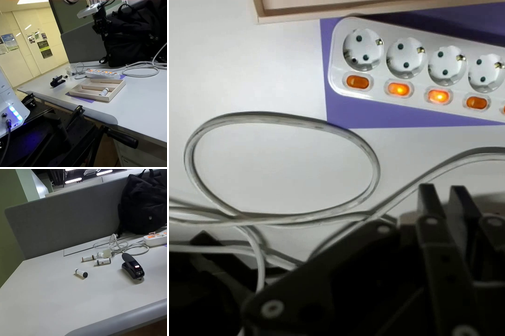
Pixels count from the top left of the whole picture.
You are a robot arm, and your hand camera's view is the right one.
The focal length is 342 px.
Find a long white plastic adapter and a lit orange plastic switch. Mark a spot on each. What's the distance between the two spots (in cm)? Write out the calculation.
Long white plastic adapter: at (478, 77), depth ≈ 36.3 cm
Lit orange plastic switch: at (438, 96), depth ≈ 35.5 cm
Offset in the image plane ≈ 4.9 cm
Depth offset = 36.3 - 35.5 = 0.8 cm
Straight-line distance = √(offset in the image plane² + depth offset²) = √(4.9² + 0.8²) = 5.0 cm
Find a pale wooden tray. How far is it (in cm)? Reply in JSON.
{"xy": [306, 15], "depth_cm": 32.6}
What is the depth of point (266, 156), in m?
0.41
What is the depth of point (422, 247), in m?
0.11
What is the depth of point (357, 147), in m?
0.41
